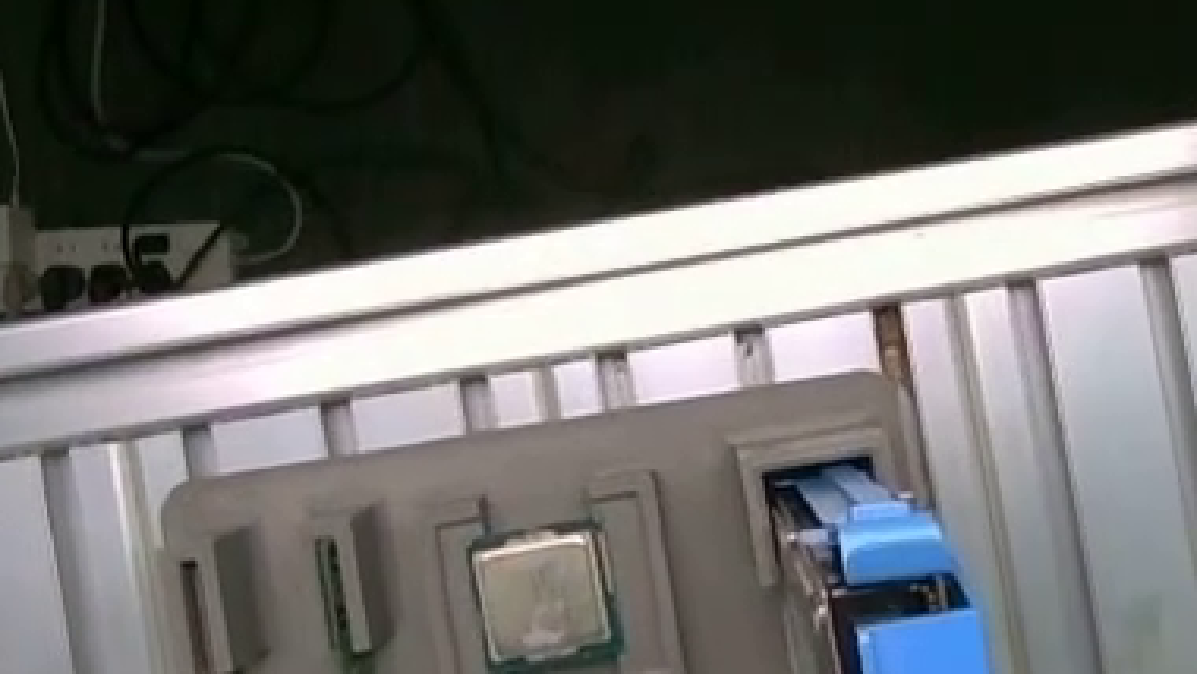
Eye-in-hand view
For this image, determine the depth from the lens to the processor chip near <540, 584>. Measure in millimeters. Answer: Close to 332 mm.
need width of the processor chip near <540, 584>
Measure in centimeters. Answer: About 3.4 cm, judging by the image.
